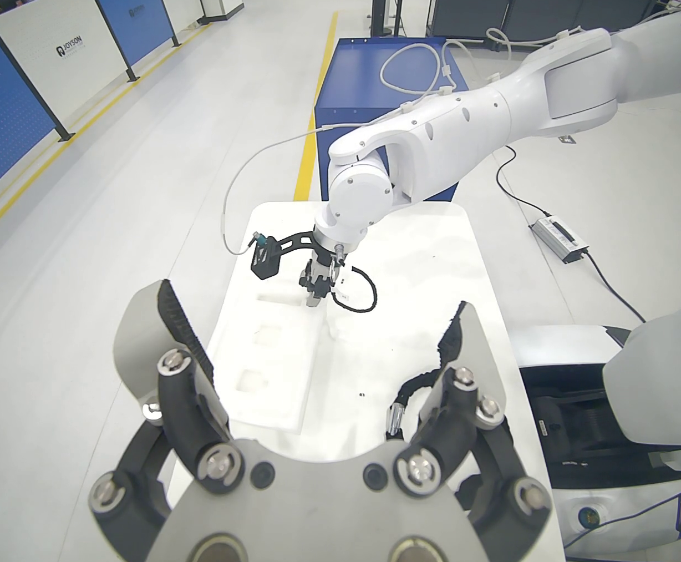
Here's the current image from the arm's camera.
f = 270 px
camera-to-surface at 298,112 distance:
2.36 meters
more remote of the surface at 80,102 and the blue cabinet at 369,74:
the surface at 80,102
camera-nearest of the surface at 555,178 and the surface at 318,272:
the surface at 318,272
est. distance the surface at 80,102 to the blue cabinet at 369,74:
3.56 meters
